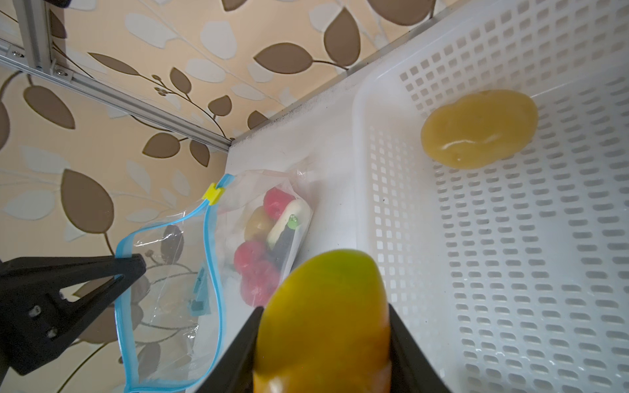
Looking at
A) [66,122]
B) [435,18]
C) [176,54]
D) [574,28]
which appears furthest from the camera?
[66,122]

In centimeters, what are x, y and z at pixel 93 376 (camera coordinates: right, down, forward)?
(-49.9, 38.1, 53.0)

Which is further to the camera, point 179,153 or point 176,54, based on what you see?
point 179,153

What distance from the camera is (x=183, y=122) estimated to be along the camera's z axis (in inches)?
27.37

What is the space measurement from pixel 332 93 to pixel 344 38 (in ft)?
0.292

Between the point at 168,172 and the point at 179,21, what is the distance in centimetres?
41.5

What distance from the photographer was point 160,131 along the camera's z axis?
67.6cm

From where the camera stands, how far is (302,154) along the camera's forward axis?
46.0 centimetres

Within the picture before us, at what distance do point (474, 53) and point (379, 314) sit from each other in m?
0.231

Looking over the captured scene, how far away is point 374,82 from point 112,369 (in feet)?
2.630

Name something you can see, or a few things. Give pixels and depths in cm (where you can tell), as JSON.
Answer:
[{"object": "bag", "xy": [169, 308]}, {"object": "mango", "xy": [323, 341], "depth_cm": 6.8}, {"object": "potato", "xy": [478, 129], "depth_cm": 19.6}, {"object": "basket", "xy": [511, 273], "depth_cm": 19.8}]

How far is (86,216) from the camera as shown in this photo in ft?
1.797

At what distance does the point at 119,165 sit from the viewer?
0.601 m

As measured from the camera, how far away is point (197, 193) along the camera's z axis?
73.0cm

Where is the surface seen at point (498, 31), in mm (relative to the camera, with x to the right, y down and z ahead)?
(152, -127, 175)

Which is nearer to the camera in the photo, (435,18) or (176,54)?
(435,18)

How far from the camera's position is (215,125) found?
0.706 m

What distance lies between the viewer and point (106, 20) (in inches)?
15.74
